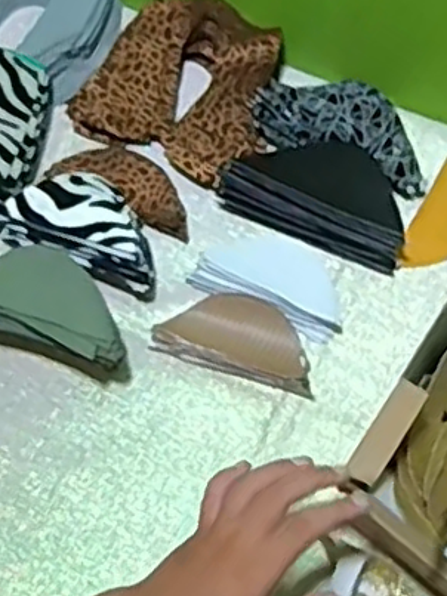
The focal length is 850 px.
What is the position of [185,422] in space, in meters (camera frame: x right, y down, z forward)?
(-0.028, 0.093, 0.635)

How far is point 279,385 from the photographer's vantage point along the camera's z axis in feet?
2.092

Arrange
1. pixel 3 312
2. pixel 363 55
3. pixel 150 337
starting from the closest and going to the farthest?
pixel 3 312
pixel 150 337
pixel 363 55

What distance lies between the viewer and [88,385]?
2.122ft

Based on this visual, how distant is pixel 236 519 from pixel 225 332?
206 millimetres

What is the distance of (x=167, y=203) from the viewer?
69.5 cm

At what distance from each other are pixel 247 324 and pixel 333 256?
9.4 cm

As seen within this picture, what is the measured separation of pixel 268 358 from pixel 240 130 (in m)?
0.192

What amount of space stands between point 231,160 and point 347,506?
342 mm

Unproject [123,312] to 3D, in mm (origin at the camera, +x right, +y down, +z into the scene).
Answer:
(-78, 12, 664)

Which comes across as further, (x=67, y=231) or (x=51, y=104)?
(x=51, y=104)

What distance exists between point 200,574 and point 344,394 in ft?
0.766

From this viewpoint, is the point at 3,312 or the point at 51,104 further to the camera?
the point at 51,104

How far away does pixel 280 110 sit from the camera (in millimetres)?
716

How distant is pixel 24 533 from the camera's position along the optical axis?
601mm

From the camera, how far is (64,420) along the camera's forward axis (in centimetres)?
63.6

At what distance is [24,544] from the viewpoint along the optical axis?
0.598 m

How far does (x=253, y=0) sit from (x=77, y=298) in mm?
315

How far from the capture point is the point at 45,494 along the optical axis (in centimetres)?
61.4

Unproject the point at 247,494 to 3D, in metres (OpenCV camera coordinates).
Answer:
(0.014, 0.112, 0.479)

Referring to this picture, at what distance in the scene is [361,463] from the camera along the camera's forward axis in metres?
0.511

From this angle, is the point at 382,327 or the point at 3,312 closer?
the point at 3,312

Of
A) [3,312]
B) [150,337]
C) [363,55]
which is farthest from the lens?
[363,55]
